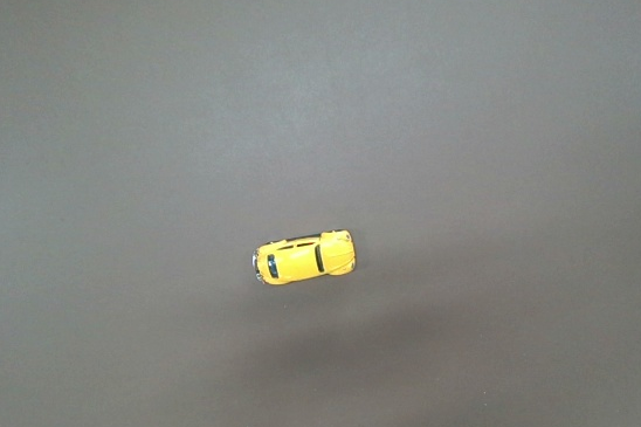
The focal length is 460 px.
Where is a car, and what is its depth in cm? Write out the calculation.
Pixel: (288, 260)
Edge pixels: (254, 265), (353, 250)
Size in the image = √((353 − 254)² + (265 − 250)²) = 100 px
True size ≈ 10.6 cm
Distance from the camera = focal length × true size ÷ size in the image = 460 × 10.6 ÷ 100 = 48.8 cm
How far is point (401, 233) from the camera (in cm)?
50.2
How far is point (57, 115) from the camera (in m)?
0.46
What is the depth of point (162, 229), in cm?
49.1
